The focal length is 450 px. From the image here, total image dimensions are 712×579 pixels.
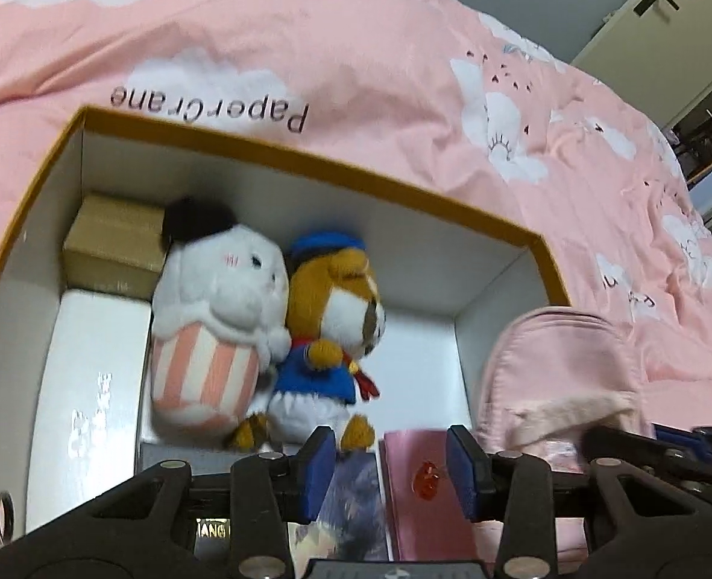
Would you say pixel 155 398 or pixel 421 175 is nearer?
pixel 155 398

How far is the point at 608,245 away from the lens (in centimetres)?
52.3

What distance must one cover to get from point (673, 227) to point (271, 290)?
0.752 meters

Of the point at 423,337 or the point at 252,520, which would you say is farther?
the point at 423,337

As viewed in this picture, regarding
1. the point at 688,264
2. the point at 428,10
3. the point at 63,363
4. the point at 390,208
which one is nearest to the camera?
the point at 63,363

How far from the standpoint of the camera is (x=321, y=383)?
231mm

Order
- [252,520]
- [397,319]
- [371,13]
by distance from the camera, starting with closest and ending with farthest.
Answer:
[252,520] → [397,319] → [371,13]

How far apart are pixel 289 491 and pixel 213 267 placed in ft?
0.451

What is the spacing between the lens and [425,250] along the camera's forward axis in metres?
0.293

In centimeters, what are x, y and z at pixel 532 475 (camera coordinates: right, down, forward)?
(3.8, 4.0, 8.7)

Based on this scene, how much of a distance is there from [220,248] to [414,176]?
0.654ft

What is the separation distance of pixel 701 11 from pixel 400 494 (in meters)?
2.361

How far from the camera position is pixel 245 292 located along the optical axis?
0.212 meters

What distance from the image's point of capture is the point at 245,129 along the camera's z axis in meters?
0.340

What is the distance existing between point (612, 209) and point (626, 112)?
1.960 feet

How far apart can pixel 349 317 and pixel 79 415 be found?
0.149 meters

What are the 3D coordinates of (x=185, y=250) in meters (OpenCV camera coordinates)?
(-0.085, -0.021, 0.214)

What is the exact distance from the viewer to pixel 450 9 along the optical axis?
0.793 metres

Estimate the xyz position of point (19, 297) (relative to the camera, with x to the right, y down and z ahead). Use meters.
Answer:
(-0.142, -0.001, 0.150)

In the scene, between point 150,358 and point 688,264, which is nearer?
point 150,358

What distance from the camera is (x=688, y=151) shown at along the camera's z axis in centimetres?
343.2

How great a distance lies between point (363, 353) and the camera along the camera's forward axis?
0.860 ft

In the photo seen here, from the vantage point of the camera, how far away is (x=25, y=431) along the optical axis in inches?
6.38
